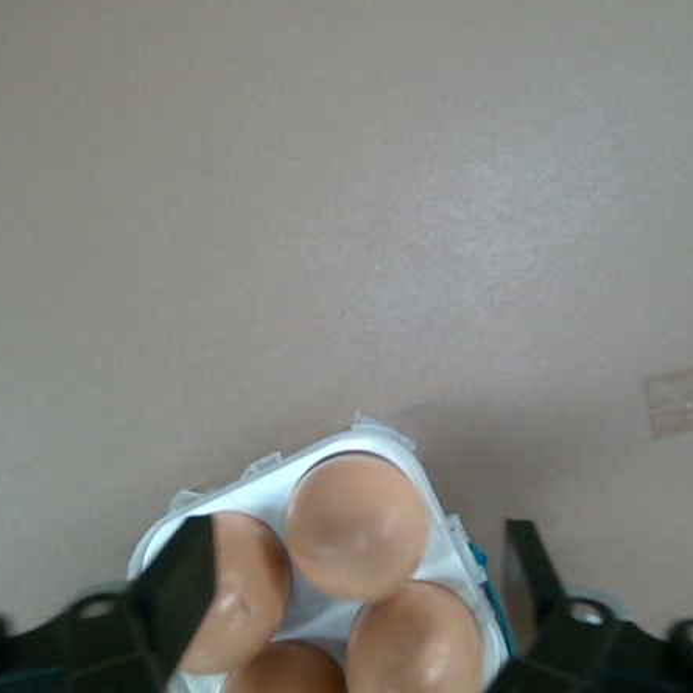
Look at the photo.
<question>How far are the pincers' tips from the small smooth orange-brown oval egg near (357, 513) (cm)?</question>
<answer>0.8 centimetres</answer>
